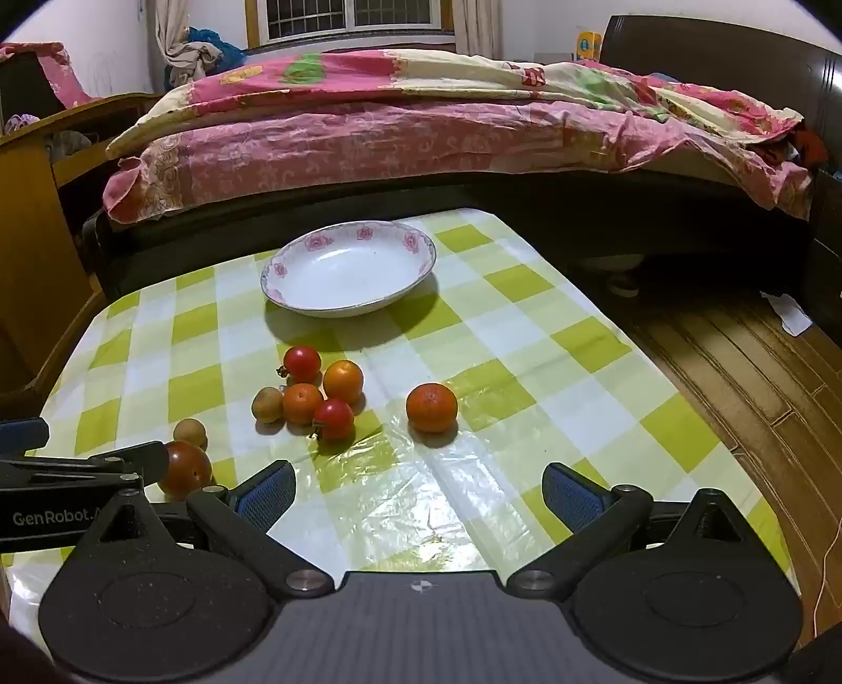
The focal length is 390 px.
Operator: Depth-wise, the white flowered plate or the small orange at (431, 404): which comes first?
Options: the small orange | the white flowered plate
Robot: the small orange
Operator: How wide should I open the fingers to get around the small orange at (431, 404)?
Options: 3.3 cm | 1.6 cm
Robot: 3.3 cm
Operator: Let's figure out how wide the red cherry tomato at (334, 416) is. (Unit: centimeters)
Robot: 2.7 cm
Operator: Let me know the depth of the red cherry tomato at (334, 416).
Options: 14.7 cm | 24.8 cm
Robot: 24.8 cm
